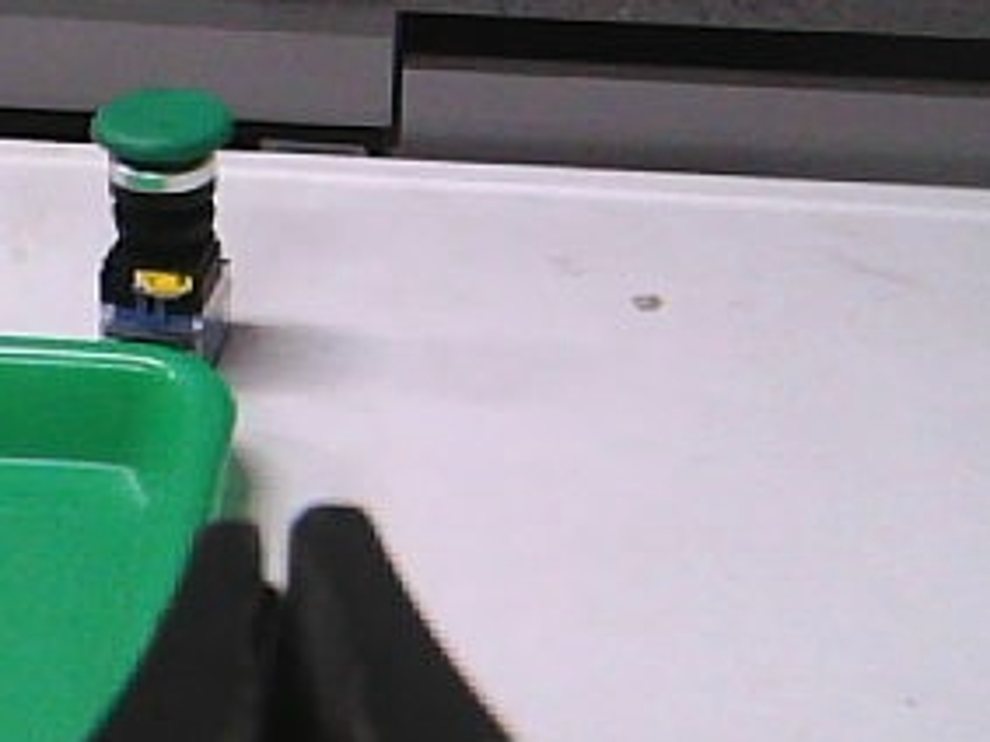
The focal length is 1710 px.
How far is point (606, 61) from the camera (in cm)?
59.2
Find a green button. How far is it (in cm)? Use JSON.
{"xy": [152, 127], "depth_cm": 45.4}
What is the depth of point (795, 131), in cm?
58.9
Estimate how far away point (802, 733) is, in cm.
35.6
